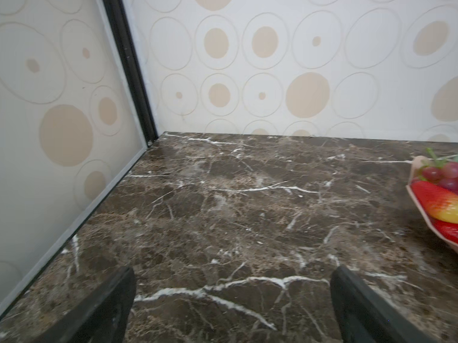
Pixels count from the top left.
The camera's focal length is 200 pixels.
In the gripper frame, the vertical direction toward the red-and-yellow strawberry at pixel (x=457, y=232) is down.
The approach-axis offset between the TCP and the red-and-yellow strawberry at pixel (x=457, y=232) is 10.9 cm.
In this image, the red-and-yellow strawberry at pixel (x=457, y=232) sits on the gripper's right.
